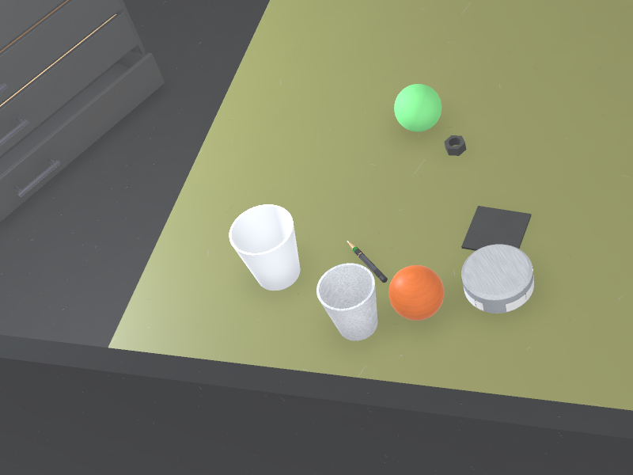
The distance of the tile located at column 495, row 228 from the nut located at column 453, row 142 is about 0.17 m.
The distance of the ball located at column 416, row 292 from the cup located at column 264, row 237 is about 0.24 m.
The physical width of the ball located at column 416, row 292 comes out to 0.07 m.
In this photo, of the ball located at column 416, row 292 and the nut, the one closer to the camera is the ball.
